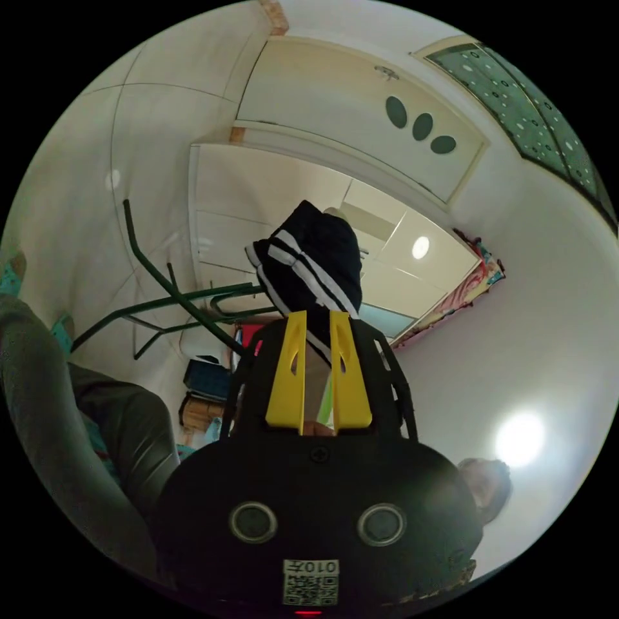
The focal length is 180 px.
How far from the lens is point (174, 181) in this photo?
0.819 metres

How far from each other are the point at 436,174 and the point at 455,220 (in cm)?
66.5

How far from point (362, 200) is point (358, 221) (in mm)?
178

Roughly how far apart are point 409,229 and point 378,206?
1.173 feet

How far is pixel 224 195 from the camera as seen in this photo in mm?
1090

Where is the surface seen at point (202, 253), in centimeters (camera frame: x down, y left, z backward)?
(-60.9, 107.4, -151.7)

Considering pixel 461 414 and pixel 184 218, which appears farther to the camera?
pixel 461 414

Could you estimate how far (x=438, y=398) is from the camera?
2411mm

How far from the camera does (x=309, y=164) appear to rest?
93.7 centimetres

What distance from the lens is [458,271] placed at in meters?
1.564

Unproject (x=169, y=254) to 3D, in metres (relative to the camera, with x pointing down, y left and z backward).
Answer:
(-0.496, 1.143, -1.137)

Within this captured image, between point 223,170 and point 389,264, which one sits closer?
point 223,170

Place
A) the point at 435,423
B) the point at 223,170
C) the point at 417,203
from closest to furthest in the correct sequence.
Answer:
the point at 223,170 → the point at 417,203 → the point at 435,423

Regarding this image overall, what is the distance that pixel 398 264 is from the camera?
1.580m

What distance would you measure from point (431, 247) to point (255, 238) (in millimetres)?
1590

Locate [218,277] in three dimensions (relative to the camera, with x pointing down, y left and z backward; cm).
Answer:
(-41.6, 101.6, -178.3)

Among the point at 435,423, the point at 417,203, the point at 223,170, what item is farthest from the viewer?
the point at 435,423

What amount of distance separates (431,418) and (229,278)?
12.301 ft

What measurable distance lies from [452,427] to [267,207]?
3.648 m

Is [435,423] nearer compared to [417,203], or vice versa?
[417,203]

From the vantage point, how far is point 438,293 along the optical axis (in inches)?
73.21

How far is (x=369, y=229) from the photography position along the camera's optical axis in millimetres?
1321

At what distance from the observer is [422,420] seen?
263.2 cm
